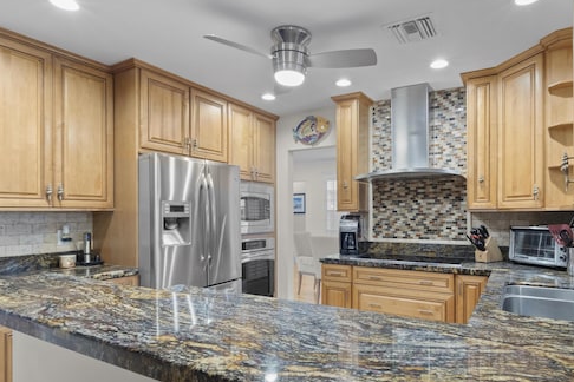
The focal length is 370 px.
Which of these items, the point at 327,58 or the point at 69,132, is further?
the point at 69,132

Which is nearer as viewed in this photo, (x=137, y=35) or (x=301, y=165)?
(x=137, y=35)

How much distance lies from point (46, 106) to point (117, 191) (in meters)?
0.71

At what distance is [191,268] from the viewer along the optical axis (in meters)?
2.96

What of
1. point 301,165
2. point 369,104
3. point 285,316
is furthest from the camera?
point 301,165

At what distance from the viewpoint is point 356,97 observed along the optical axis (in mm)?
3421

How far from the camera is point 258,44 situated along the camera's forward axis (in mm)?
2493

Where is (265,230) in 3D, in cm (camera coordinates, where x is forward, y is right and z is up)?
(394, -22, -42)

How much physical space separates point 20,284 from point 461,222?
3.12 meters

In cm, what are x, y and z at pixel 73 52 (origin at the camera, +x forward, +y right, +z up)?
(273, -144, 94)

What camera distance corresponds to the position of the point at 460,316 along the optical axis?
2516mm

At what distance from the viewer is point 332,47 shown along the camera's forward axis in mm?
2479

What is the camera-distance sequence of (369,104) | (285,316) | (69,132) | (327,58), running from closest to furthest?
(285,316)
(327,58)
(69,132)
(369,104)

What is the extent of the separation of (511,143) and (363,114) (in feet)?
4.49

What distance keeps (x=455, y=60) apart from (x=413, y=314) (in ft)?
6.25

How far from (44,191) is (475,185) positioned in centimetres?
308

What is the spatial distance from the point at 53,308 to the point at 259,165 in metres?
2.96

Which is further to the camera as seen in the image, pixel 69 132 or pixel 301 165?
pixel 301 165

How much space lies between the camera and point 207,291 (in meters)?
1.36

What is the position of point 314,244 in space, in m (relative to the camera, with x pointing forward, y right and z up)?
(5.41, 0.42, -0.80)

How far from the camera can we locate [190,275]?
9.68ft

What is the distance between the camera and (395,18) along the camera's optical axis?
2094mm

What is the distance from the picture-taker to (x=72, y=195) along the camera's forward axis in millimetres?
2719
